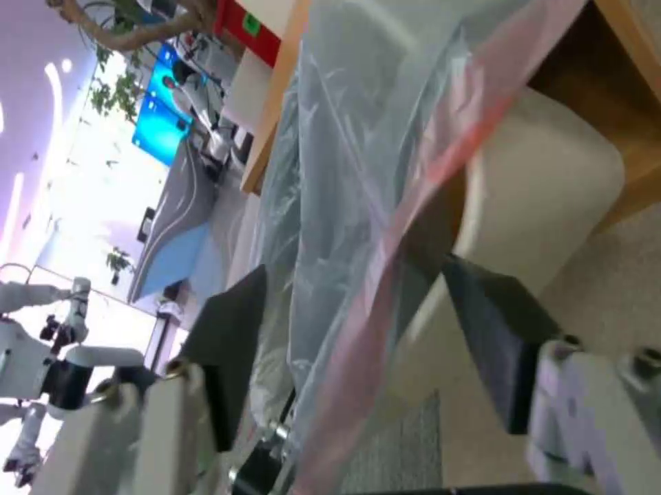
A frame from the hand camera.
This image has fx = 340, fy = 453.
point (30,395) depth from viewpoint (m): 1.36
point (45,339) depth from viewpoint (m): 1.40
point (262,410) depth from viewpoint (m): 0.28
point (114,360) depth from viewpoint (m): 1.65
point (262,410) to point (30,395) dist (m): 1.64
